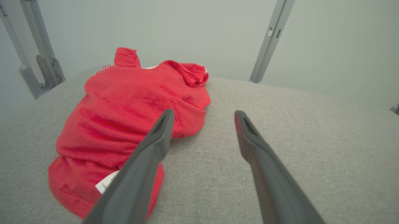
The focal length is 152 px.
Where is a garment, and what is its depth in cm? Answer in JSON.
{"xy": [125, 124], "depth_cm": 17.1}
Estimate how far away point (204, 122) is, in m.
0.268
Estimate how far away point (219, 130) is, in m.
0.259
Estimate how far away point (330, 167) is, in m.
0.230
